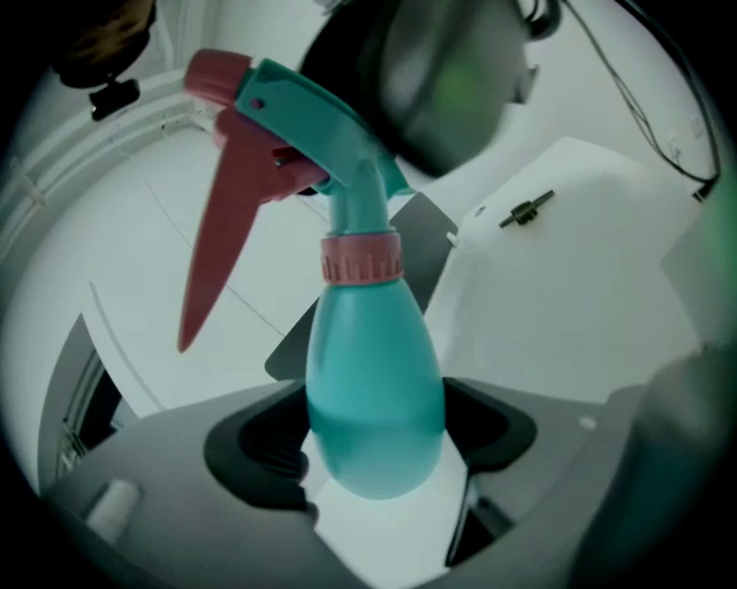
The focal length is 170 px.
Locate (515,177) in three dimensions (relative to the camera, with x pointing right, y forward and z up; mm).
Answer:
(593, 507, 477)

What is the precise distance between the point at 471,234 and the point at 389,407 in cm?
66.4

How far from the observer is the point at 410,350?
0.270ft

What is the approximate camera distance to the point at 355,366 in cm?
7.8

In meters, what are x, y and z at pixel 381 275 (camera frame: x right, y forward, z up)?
(0.005, 0.083, 0.009)

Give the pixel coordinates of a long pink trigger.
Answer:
(218, 241)

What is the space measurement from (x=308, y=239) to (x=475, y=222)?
684 mm

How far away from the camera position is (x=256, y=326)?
19.74 inches

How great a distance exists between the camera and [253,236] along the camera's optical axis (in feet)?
1.954

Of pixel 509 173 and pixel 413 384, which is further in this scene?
pixel 509 173

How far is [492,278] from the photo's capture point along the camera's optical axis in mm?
321

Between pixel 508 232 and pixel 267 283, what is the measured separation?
75.4 centimetres

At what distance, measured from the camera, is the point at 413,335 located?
0.085 m

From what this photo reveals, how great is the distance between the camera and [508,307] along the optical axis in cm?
24.1

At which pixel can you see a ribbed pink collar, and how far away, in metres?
(361, 258), 0.079 metres

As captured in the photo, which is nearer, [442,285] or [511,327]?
[511,327]

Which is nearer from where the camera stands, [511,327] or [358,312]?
[358,312]

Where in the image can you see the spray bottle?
(375,367)

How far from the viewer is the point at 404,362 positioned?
0.080 metres

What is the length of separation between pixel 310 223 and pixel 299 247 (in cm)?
14.4
